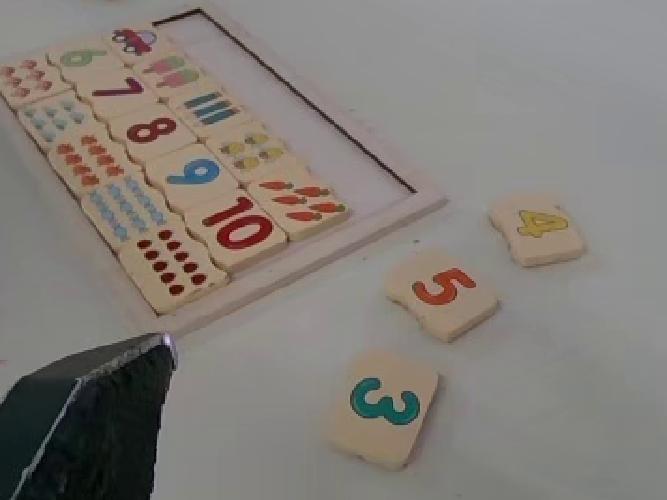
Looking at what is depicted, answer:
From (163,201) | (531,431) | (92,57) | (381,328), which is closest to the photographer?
(531,431)

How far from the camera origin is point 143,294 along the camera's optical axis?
25.5 centimetres

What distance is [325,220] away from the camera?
27.9cm

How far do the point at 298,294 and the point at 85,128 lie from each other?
0.13 metres

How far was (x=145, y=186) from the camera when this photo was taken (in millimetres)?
293

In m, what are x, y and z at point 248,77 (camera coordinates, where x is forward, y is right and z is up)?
(0.352, -0.040, 0.081)

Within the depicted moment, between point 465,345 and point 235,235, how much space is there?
9.4 cm

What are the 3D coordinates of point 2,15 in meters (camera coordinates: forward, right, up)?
(0.397, -0.175, 0.123)

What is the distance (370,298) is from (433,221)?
0.05 meters

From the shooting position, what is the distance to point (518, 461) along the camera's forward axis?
0.21 metres

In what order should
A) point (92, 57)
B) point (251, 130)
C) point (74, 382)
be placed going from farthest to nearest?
point (92, 57) → point (251, 130) → point (74, 382)

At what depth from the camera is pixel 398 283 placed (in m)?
0.26

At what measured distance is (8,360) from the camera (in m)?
0.24

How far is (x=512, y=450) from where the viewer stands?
0.21 meters

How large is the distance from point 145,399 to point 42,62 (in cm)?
31.2

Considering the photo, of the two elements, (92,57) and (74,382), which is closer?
(74,382)

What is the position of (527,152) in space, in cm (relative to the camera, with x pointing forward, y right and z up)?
(31.5, 8.3, 4.2)

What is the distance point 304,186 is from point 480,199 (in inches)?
2.78

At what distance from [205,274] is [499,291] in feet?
0.34

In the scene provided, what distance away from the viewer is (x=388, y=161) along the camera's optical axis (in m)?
0.31

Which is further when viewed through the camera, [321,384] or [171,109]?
[171,109]

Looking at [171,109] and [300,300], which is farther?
[171,109]

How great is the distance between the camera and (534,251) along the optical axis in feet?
0.88
